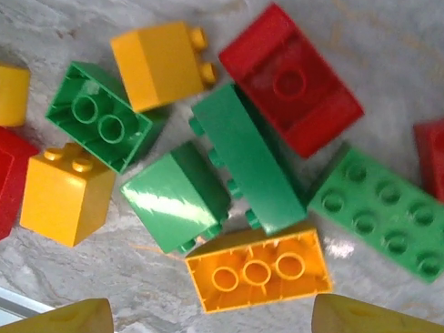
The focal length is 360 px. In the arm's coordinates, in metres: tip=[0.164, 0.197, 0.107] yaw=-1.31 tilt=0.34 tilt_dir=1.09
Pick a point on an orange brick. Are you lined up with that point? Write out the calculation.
Orange brick: pixel (255, 271)
Where the gripper would land: (250, 227)
Offset right in the picture ~ 0.001 m
Offset up in the picture ~ -0.027 m
Picture right, in the arm's axes = (cos(yaw), sin(yaw)) = (cos(-1.31), sin(-1.31)) = (0.258, -0.966)
Picture up, in the arm's axes = (-sin(yaw), cos(yaw)) = (0.966, 0.258)
Move = offset right * picture right + offset up * picture up = 0.001 * (0.258, -0.966) + (-0.027) * (0.966, 0.258) = (-0.026, -0.008) m
New position = tip + move = (0.164, 0.197) + (-0.026, -0.008) = (0.138, 0.189) m
Distance to move = sqrt((-0.026)**2 + (-0.008)**2) = 0.027 m
Lined up (within 0.02 m)? 0.027 >= 0.02, so no
